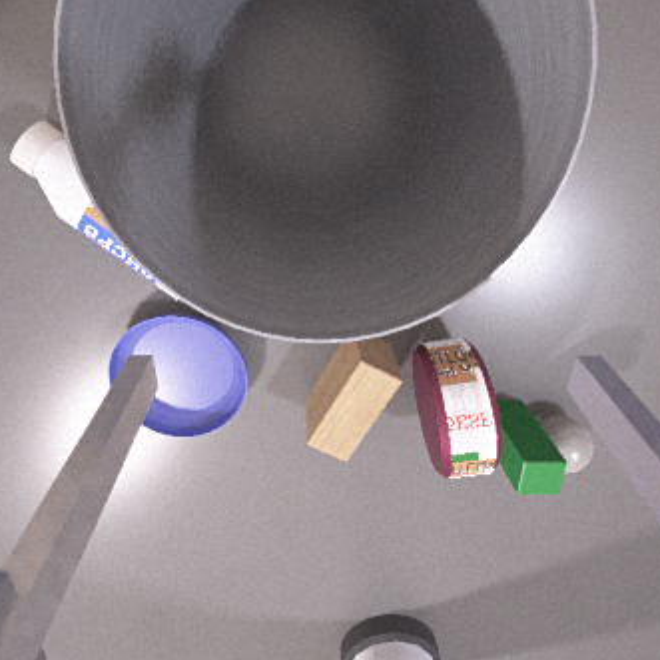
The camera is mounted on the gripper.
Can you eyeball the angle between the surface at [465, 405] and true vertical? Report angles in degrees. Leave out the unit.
55
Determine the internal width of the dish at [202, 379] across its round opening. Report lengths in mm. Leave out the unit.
94
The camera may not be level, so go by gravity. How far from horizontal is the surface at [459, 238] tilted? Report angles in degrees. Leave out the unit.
89
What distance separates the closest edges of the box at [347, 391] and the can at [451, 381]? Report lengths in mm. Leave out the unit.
14
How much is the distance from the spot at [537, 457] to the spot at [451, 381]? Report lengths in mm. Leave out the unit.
83
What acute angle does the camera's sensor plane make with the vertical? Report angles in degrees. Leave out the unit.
64
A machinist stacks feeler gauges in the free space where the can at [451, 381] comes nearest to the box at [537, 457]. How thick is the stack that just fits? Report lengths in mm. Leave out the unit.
16
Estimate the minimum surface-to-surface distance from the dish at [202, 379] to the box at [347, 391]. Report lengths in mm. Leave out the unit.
45
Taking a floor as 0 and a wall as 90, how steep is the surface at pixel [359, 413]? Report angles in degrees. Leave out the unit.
0
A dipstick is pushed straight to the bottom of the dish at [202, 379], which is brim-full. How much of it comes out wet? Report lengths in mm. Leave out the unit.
16
